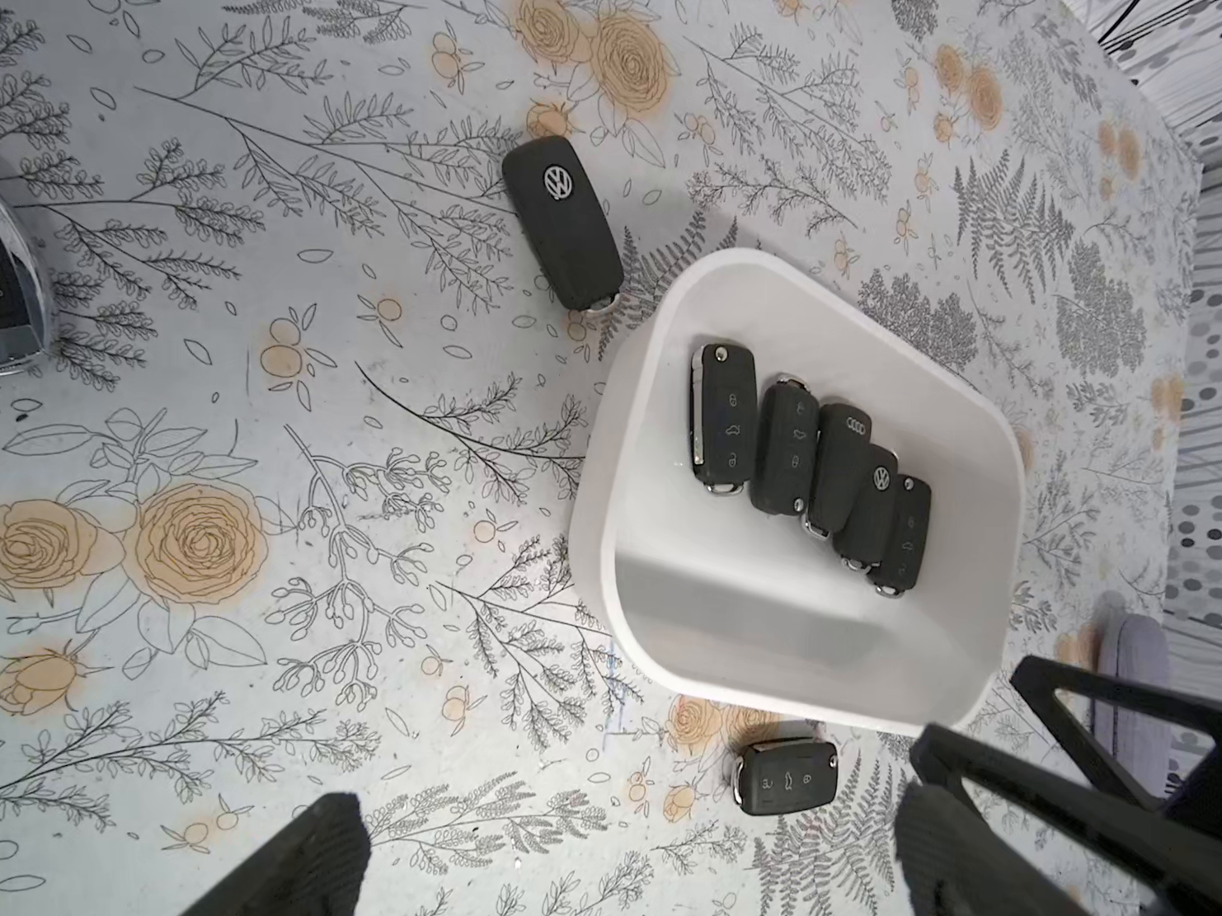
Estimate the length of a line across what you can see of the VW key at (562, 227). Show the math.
Physical size ≈ 3.6 cm
Edges: (529, 242), (603, 211)
Apparent size = √((603 - 529)² + (242 - 211)²) = 80 px
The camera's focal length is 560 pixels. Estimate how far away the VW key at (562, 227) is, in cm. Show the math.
Depth = focal length · physical size / apparent size = 560 · 3.6 / 80 = 25.2 cm
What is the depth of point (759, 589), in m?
0.300
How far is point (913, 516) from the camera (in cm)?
33.2
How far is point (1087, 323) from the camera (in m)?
0.465
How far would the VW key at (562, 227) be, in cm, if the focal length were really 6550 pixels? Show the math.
Depth = focal length · physical size / apparent size = 6550 · 3.6 / 80 = 294.8 cm
